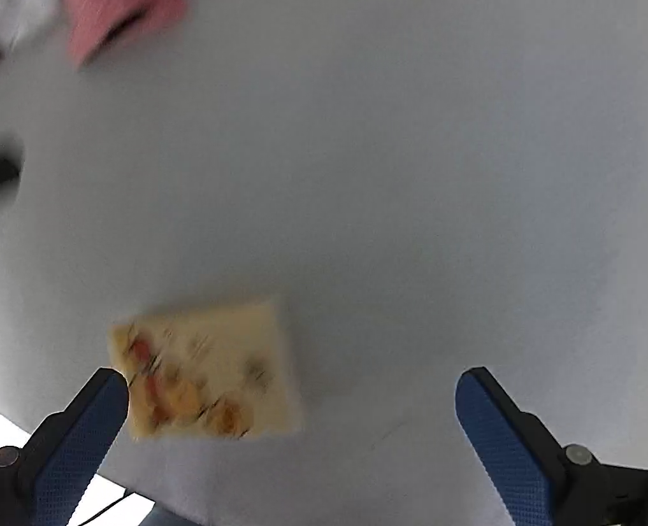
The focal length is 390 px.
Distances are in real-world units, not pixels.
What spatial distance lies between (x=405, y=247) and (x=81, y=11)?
0.586 feet

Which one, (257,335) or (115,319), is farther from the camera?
(115,319)

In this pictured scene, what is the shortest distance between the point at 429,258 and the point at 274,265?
0.197ft

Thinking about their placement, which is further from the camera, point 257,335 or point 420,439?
point 420,439

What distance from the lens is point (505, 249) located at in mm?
145

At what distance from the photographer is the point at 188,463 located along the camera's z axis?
0.525 ft

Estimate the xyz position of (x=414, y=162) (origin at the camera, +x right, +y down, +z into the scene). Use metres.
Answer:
(0.035, -0.038, 0.146)

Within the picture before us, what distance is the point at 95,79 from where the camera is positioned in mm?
151

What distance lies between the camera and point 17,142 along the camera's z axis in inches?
6.14

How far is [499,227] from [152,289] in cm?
14.4

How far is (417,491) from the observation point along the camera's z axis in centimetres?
15.4

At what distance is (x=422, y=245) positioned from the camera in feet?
0.483

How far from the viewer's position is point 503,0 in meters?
0.137

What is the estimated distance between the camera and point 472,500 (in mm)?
153

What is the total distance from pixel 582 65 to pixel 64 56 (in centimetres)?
25.6

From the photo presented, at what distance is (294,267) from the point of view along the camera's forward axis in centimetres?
15.1

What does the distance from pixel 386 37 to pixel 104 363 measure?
192mm

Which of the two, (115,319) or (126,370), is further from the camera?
(115,319)

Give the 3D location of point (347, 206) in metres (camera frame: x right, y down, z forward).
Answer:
(0.009, -0.022, 0.148)

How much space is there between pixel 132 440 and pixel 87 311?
67 mm

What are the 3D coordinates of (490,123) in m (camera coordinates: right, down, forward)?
(0.068, -0.056, 0.142)
